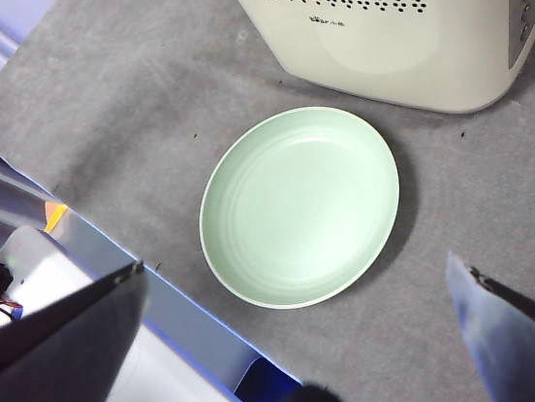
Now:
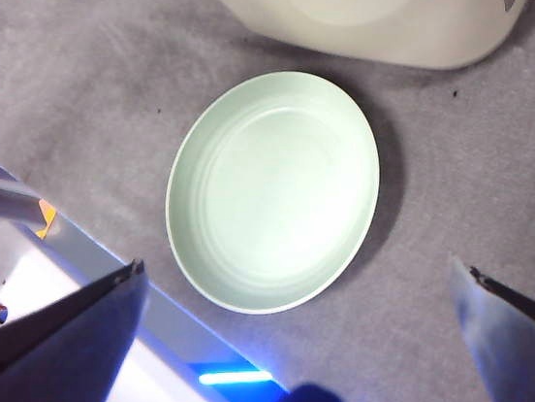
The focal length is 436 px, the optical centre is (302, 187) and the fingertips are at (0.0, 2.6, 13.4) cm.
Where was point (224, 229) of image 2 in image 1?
[251, 238]
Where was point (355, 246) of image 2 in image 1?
[373, 255]
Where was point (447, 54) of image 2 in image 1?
[460, 100]
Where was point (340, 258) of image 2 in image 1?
[359, 265]
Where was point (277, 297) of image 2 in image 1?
[299, 297]
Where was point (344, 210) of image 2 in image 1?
[363, 225]
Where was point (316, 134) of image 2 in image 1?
[341, 160]
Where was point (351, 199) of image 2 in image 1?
[370, 216]
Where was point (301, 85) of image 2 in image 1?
[331, 119]
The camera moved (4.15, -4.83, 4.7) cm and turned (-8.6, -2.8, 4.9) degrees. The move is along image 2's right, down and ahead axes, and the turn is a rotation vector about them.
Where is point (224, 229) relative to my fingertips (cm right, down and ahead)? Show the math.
Same point in image 1: (251, 238)
Lens distortion: small
With the camera's turn undone = (251, 238) rotated by (8.6, 2.8, -4.9) degrees = (274, 176)
Shift in y = 176 - 229 = -53 px
Pixels from centre = 176 - 187 = -11 px
Depth = (focal length · move down - pixels from centre · move ahead) / shift = (436 · (-4.83) - (-11) · 4.7) / (-53) = (-2105.88 - (-51.7)) / (-53) = -2054.18 / (-53) = 38.8 cm
Right of the camera = (x - centre x) · depth / focal length = (224 - 302) · 38.8 / 436 = -6.9 cm
Down from the camera = (y - centre y) · depth / focal length = (229 - 187) · 38.8 / 436 = 3.7 cm
From the fingertips = (right, down, depth) - fingertips = (-6.9, 3.7, 38.8) - (0.0, 2.6, 13.4) = (-6.9, 1.1, 25.4) cm
Between the fingers? no
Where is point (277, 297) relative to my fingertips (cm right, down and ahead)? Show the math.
Same point in image 1: (299, 297)
Lens distortion: small
With the camera's turn undone = (299, 297) rotated by (8.6, 2.8, -4.9) degrees = (327, 229)
Shift in y = 229 - 297 = -68 px
Pixels from centre = 229 - 187 = 42 px
Depth = (focal length · move down - pixels from centre · move ahead) / shift = (436 · (-4.83) - 42 · 4.7) / (-68) = (-2105.88 - 197.4) / (-68) = -2303.28 / (-68) = 33.9 cm
Right of the camera = (x - centre x) · depth / focal length = (277 - 302) · 33.9 / 436 = -1.9 cm
Down from the camera = (y - centre y) · depth / focal length = (297 - 187) · 33.9 / 436 = 8.6 cm
From the fingertips = (right, down, depth) - fingertips = (-1.9, 8.6, 33.9) - (0.0, 2.6, 13.4) = (-1.9, 6.0, 20.5) cm
Between the fingers? no
